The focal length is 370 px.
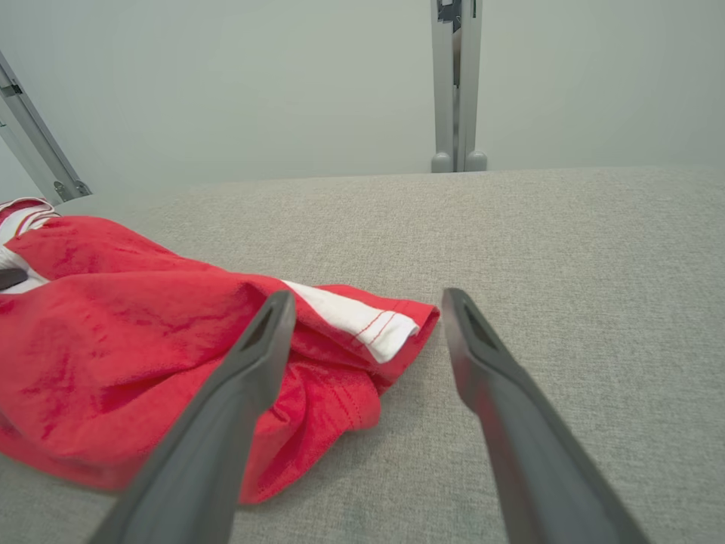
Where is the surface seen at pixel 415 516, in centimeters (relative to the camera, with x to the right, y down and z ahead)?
(2.4, 10.9, 16.5)

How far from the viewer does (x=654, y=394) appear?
7.41 inches

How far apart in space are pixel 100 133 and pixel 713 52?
1259 millimetres

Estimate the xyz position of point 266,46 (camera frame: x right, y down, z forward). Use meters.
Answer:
(-0.184, -0.435, 0.702)

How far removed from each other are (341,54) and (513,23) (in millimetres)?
301

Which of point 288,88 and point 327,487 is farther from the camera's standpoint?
point 288,88

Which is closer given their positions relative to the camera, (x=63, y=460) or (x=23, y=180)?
(x=63, y=460)

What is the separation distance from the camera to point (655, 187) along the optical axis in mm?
342

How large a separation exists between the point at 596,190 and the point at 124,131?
39.32 inches

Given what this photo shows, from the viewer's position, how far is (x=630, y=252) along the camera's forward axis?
269 mm

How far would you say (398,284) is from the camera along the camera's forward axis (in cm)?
27.2

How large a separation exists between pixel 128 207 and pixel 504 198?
0.452m

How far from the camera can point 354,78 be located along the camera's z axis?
0.713 metres

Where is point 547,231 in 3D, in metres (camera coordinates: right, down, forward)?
(0.148, -0.032, 0.300)

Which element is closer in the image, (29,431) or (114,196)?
(29,431)

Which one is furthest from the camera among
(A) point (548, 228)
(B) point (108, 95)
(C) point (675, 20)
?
(B) point (108, 95)

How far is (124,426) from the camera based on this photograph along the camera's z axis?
0.165 m

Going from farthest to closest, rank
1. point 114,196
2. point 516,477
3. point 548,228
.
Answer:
1. point 114,196
2. point 548,228
3. point 516,477

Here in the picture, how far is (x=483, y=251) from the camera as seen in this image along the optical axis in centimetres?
28.9

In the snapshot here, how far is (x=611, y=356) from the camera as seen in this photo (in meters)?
0.207

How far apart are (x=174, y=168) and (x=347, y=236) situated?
2.598 feet

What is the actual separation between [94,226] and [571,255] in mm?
338

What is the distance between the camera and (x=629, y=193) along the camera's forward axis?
0.337 metres
